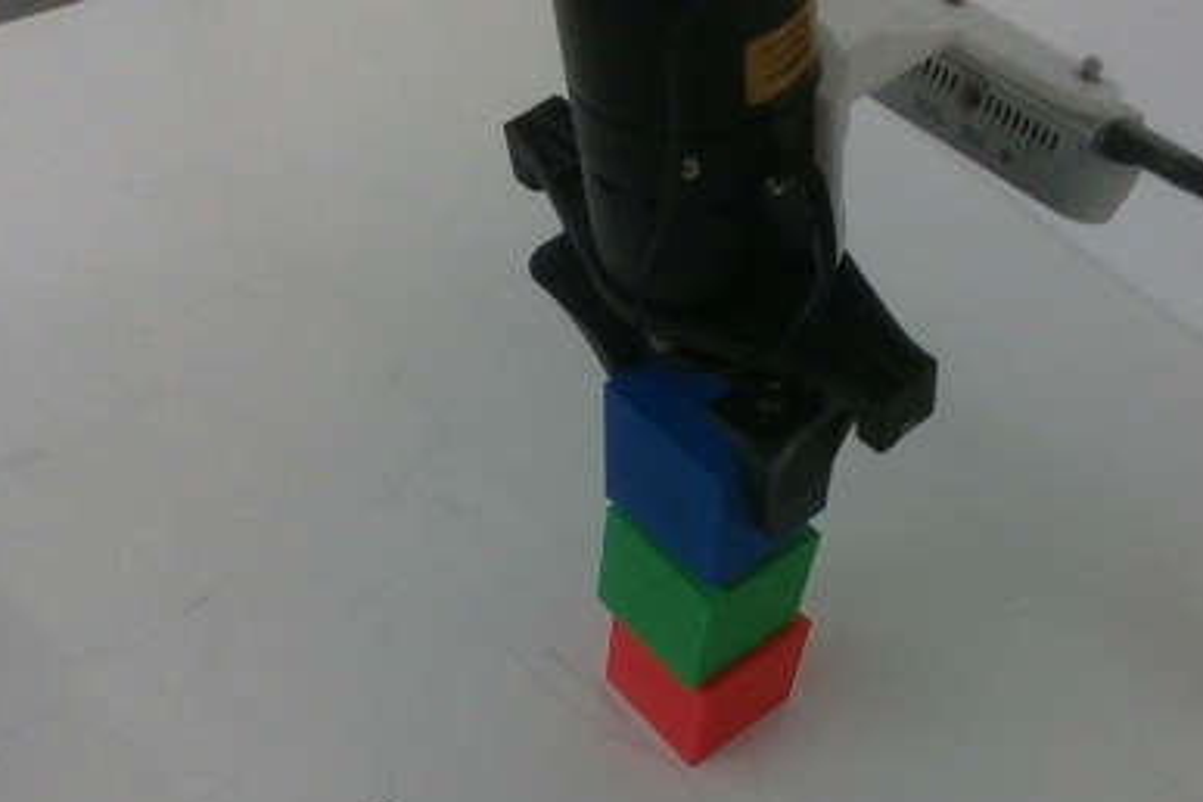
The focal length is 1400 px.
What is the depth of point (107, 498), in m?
0.54
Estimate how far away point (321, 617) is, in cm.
52.2
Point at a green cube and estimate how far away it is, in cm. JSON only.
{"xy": [700, 623], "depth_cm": 44.5}
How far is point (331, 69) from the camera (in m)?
0.72
